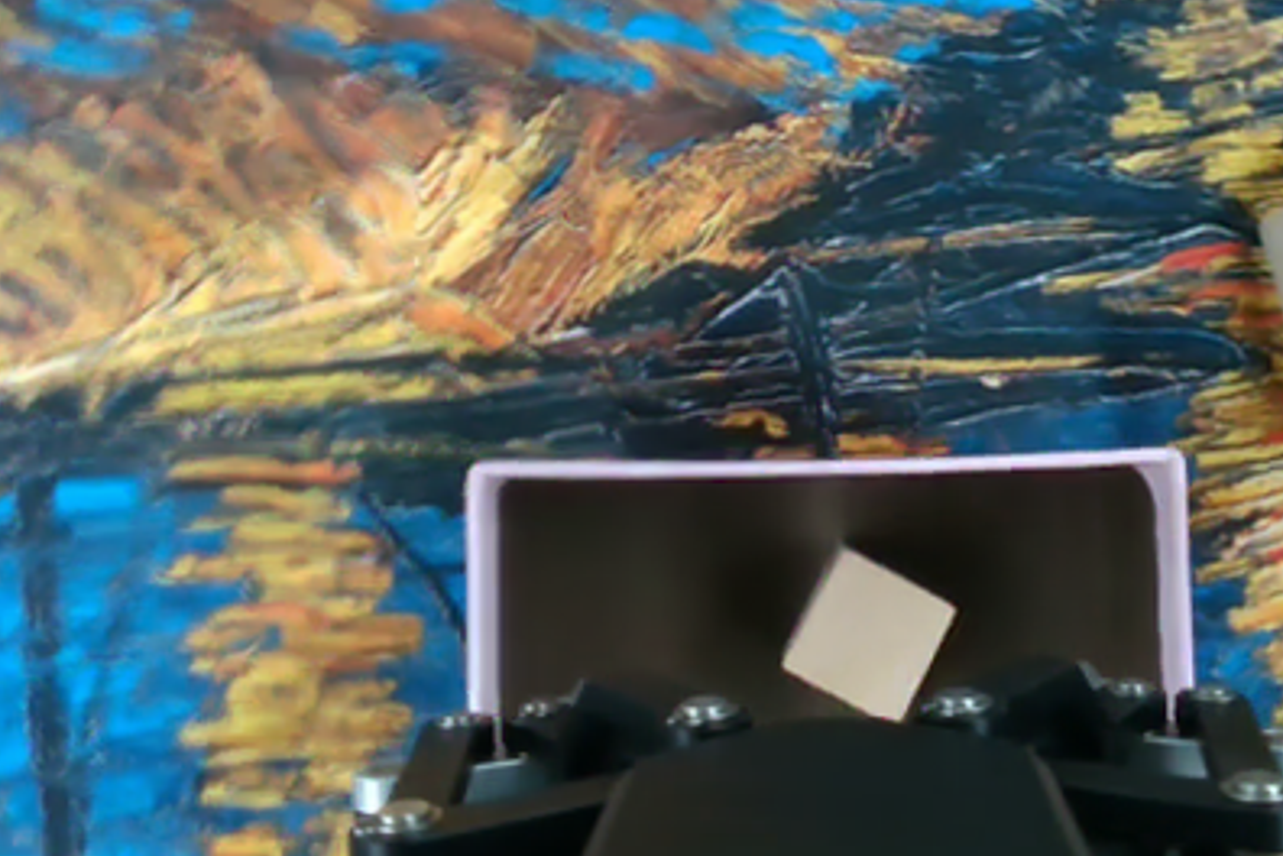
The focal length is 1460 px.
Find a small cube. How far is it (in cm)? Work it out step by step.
Pixel: (863, 650)
Edge pixels: (837, 698), (899, 574)
Size in pixels = √((899 - 837)² + (698 - 574)²) = 139 px
Physical size ≈ 3.2 cm
Depth = focal length × physical size / size in pixels = 1460 × 3.2 / 139 = 33.6 cm
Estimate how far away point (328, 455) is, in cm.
36.3
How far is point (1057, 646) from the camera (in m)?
0.359
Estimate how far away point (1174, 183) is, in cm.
37.9
